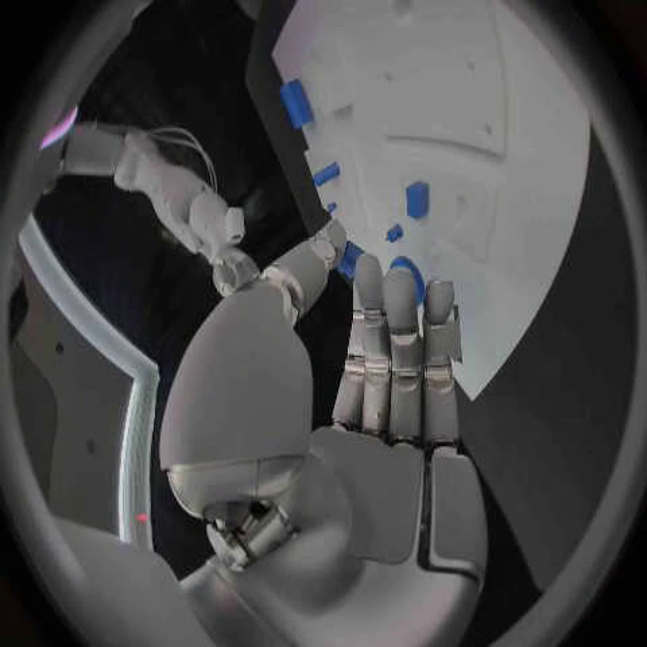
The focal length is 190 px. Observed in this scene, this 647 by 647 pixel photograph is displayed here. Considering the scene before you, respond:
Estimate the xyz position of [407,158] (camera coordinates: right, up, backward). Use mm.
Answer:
(75, 121, -129)

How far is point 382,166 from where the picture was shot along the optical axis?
0.167 metres

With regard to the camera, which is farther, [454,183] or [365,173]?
[365,173]

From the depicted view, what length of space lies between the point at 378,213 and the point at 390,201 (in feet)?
0.133

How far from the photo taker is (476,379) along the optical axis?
0.176m

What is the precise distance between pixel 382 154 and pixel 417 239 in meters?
0.085

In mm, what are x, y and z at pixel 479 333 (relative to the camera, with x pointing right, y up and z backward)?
(160, -8, -149)

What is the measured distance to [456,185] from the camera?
0.324ft

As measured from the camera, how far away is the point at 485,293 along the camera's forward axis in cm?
12.3

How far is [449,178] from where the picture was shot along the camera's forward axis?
101mm

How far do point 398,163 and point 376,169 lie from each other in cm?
4.3

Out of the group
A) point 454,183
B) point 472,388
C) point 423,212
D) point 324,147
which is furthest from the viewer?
point 324,147

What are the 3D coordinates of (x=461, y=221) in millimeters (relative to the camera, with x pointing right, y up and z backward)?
(109, 66, -112)

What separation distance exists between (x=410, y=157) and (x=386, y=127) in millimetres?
33

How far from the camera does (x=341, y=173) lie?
0.793 feet

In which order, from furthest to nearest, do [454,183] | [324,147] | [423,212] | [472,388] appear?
[324,147]
[472,388]
[423,212]
[454,183]

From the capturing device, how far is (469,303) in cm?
14.8

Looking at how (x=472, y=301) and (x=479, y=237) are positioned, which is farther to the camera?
(x=472, y=301)

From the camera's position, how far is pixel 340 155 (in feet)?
0.737

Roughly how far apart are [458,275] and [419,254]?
0.056 m

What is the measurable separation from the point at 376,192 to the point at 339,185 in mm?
93

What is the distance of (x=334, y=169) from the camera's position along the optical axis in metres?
0.226

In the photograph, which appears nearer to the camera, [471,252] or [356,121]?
[471,252]
